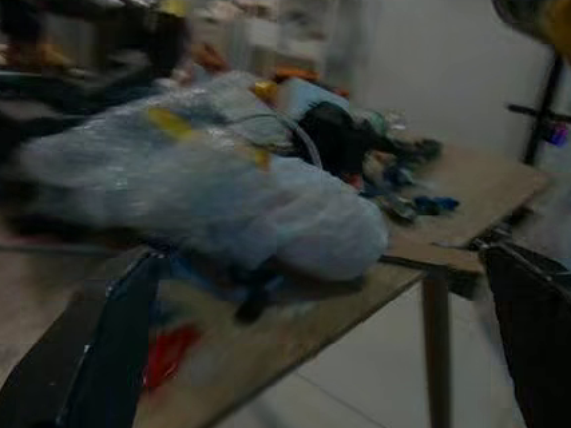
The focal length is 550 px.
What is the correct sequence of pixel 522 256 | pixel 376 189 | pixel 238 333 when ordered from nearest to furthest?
1. pixel 522 256
2. pixel 238 333
3. pixel 376 189

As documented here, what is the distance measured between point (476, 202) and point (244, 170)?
38.6 centimetres

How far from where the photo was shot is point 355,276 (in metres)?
0.460

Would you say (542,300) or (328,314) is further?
(328,314)

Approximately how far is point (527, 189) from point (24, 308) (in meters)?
0.665

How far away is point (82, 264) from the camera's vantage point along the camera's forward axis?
0.450m

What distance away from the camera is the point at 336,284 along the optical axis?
0.465m

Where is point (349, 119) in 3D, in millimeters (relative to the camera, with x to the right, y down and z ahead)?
(72, -107, 610)

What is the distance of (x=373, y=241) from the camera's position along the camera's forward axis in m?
0.447

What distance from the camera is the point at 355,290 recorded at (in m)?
0.460

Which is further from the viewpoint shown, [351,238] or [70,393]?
[351,238]

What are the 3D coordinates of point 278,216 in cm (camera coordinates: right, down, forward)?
(-0.5, 0.1, 43.3)

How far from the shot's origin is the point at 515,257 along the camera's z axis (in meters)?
0.100

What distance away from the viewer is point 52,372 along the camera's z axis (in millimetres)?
73

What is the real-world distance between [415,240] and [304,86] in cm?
35.5

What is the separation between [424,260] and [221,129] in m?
0.224

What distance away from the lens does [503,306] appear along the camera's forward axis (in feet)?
0.327
